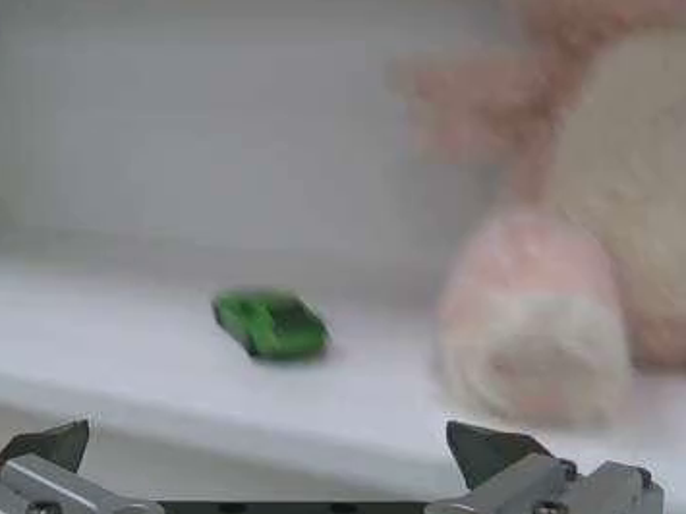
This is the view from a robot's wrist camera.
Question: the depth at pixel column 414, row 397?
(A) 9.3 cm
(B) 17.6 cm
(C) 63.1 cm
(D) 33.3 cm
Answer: (D) 33.3 cm

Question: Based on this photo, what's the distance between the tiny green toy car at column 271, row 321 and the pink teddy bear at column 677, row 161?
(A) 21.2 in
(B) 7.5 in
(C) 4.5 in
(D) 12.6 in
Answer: (B) 7.5 in

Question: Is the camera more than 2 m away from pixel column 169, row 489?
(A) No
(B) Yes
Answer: (A) No

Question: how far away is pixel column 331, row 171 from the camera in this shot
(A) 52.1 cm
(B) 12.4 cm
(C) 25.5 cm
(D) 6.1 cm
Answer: (A) 52.1 cm

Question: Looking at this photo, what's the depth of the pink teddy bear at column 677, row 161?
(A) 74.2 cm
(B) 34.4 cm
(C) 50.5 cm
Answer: (B) 34.4 cm

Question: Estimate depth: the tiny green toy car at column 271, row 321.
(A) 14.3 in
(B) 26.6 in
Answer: (A) 14.3 in

